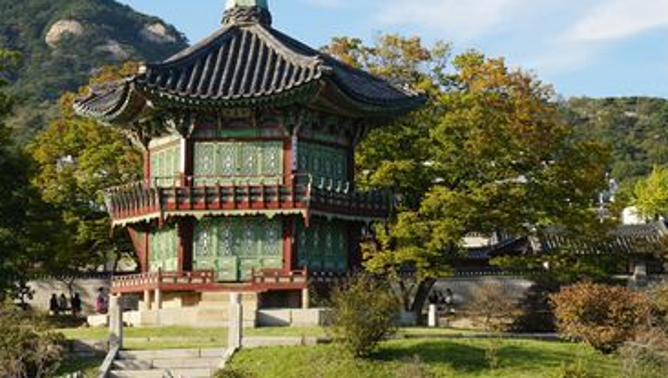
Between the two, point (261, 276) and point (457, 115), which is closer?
point (261, 276)

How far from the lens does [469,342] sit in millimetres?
32453

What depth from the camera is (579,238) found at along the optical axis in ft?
184

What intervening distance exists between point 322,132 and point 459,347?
1519 cm

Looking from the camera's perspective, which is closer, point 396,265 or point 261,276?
point 261,276

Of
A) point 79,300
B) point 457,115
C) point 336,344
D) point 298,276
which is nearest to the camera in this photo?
point 336,344

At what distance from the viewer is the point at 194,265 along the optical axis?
1701 inches

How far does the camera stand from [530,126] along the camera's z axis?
166ft

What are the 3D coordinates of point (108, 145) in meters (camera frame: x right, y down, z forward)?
(-10.81, -2.10, 55.95)

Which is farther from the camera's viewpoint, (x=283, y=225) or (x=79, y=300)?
(x=79, y=300)

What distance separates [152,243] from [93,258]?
1279 cm

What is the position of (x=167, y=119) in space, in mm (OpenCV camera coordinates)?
(-6304, -2618, 44116)

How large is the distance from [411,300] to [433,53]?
37.7ft

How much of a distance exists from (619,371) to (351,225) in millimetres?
16580

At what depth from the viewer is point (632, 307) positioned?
3329cm

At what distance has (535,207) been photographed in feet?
162

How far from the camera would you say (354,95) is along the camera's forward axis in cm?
4327

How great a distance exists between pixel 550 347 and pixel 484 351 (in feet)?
7.58

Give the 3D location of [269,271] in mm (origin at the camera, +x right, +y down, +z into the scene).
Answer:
(-2322, 2943, 41918)

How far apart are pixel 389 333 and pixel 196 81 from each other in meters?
15.3

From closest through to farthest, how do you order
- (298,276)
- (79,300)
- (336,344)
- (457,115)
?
(336,344)
(298,276)
(457,115)
(79,300)

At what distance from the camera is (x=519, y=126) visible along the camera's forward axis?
5038 cm

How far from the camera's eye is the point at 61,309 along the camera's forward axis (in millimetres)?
67794
